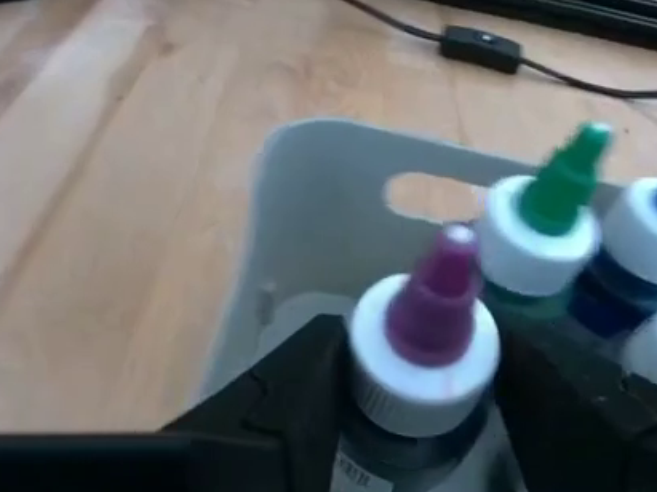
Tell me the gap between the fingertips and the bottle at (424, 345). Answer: Approximately 0.023 m.
